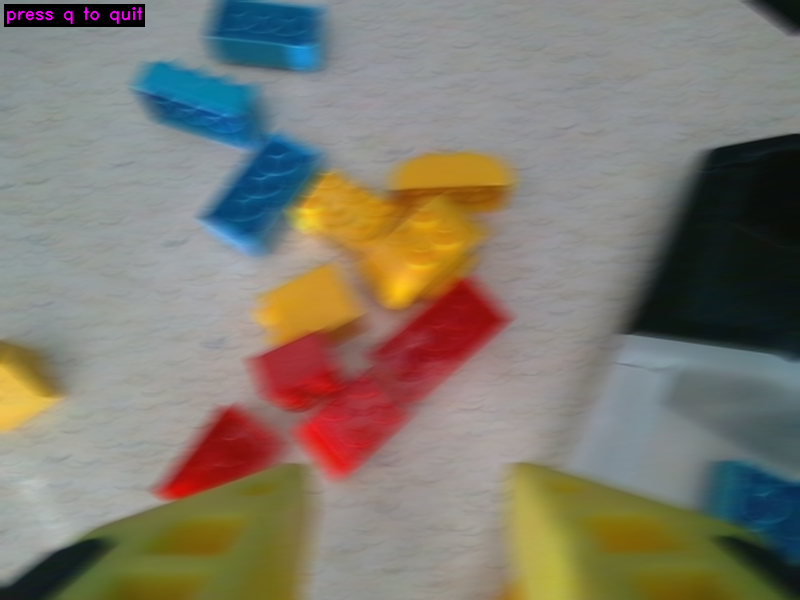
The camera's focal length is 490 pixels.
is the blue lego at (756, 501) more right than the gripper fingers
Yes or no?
Yes
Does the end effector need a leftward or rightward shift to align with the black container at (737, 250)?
right
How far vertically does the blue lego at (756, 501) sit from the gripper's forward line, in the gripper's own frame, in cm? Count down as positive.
10.7
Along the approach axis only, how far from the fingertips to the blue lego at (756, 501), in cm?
9.1
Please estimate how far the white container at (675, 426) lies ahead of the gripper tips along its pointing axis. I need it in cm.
12.8
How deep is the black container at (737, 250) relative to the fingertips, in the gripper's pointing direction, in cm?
19.5
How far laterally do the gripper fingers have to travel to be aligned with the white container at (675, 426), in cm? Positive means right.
13.8
